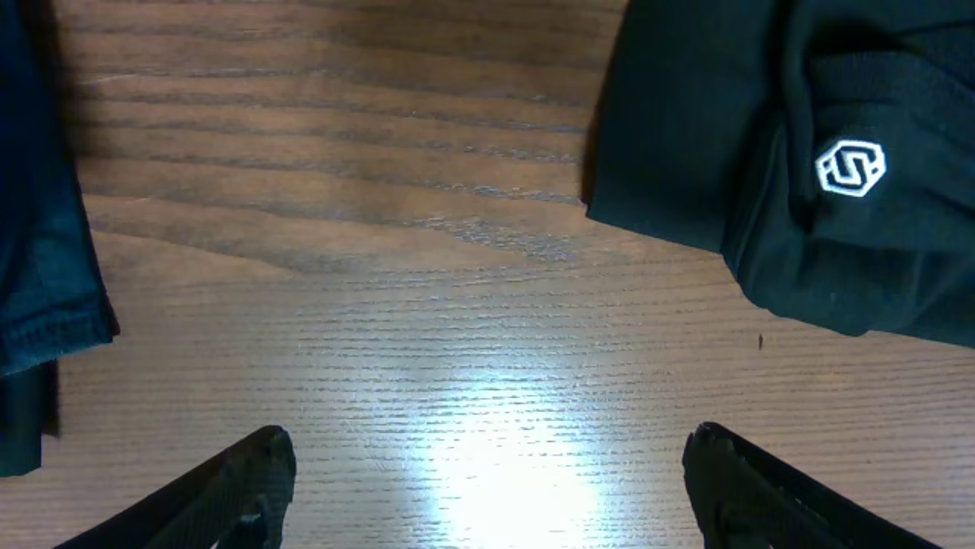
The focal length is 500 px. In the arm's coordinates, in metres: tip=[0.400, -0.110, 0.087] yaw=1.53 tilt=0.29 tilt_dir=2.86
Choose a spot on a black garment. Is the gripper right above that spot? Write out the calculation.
Black garment: at (756, 81)
Where the gripper would land: (470, 320)
Gap right in the picture ~ 0.099 m
Gap up in the picture ~ 0.089 m
Picture right, in the arm's axes = (cos(yaw), sin(yaw)) = (cos(1.53), sin(1.53)) = (0.041, 0.999)
Picture up, in the arm's axes = (-sin(yaw), cos(yaw)) = (-0.999, 0.041)
Move = gap right * picture right + gap up * picture up = 0.099 * (0.041, 0.999) + 0.089 * (-0.999, 0.041) = (-0.085, 0.103) m
Target = tip + move = (0.400, -0.110) + (-0.085, 0.103) = (0.315, -0.007) m
Distance to move = sqrt((-0.085)**2 + 0.103**2) = 0.134 m
Lined up (within 0.02 m)? 0.134 >= 0.02, so no
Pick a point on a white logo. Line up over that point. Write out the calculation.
White logo: at (850, 165)
Where the gripper would land: (470, 320)
Gap right in the picture ~ 0.114 m
Gap up in the picture ~ 0.059 m
Picture right, in the arm's axes = (cos(yaw), sin(yaw)) = (cos(1.53), sin(1.53)) = (0.041, 0.999)
Picture up, in the arm's axes = (-sin(yaw), cos(yaw)) = (-0.999, 0.041)
Move = gap right * picture right + gap up * picture up = 0.114 * (0.041, 0.999) + 0.059 * (-0.999, 0.041) = (-0.054, 0.116) m
Target = tip + move = (0.400, -0.110) + (-0.054, 0.116) = (0.346, 0.006) m
Distance to move = sqrt((-0.054)**2 + 0.116**2) = 0.128 m
Lined up already (within 0.02 m)? 0.128 >= 0.02, so no
